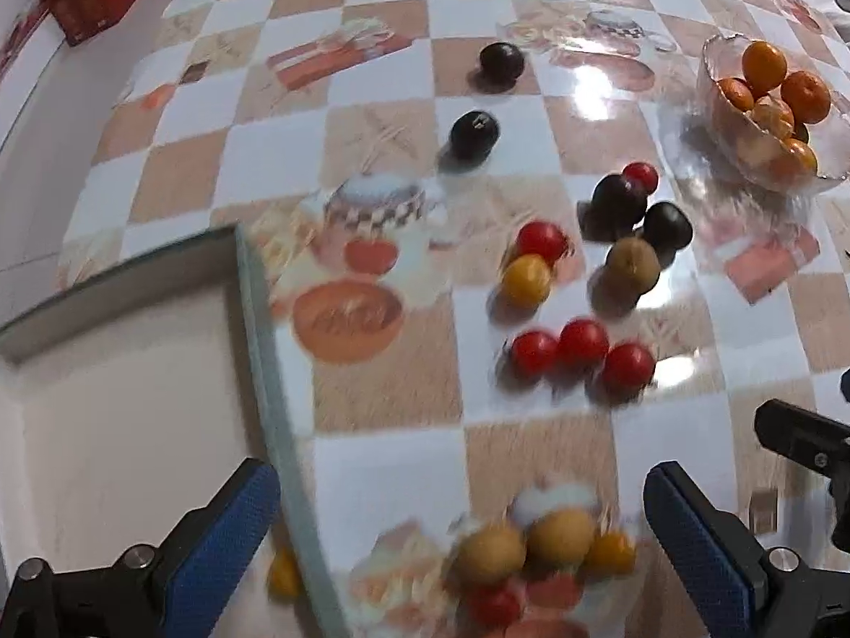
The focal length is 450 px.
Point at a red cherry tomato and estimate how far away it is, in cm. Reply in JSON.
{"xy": [585, 342], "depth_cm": 18.1}
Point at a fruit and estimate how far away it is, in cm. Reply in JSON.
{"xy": [765, 65], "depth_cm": 20.5}
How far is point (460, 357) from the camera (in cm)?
19.6
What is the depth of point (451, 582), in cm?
16.9
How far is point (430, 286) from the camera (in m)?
0.205
